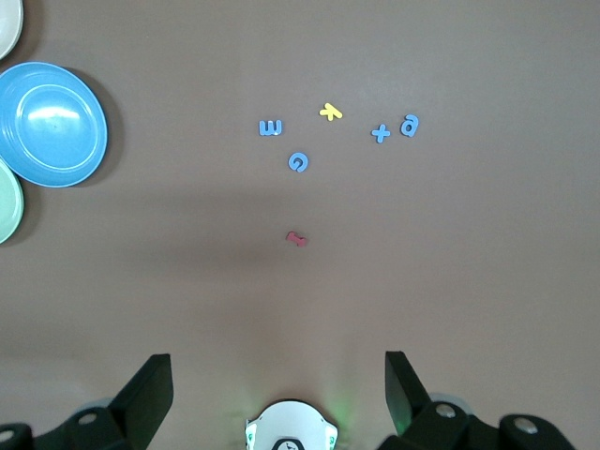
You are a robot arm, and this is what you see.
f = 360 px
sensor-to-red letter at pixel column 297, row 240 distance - 65.1 centimeters
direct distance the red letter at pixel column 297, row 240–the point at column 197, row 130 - 25.4 centimeters
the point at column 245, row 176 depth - 62.7 centimeters
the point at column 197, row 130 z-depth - 61.0 centimeters
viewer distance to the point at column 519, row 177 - 61.7 centimeters
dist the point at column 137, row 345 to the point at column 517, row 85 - 82.9 centimeters
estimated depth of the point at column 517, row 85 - 58.1 centimeters
